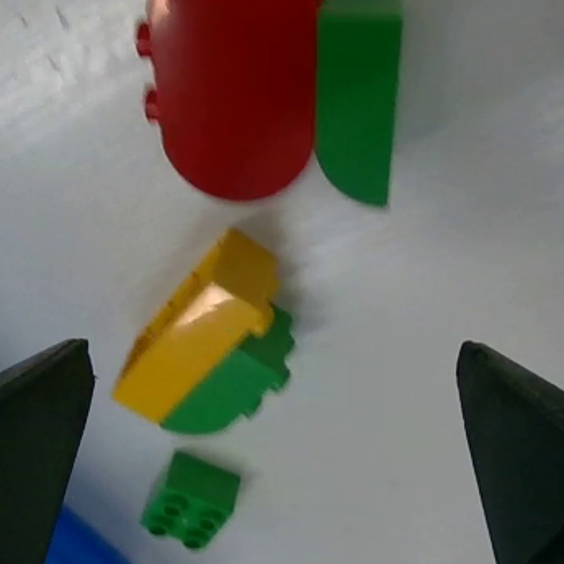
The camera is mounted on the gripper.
### To get the small green brick at 190,504 out of the picture by the shortest sideways route, do I slide it right or left?
left

### Suppose the small green brick at 190,504 gets bumped leftward in the photo. Does that move it toward the centre?
no

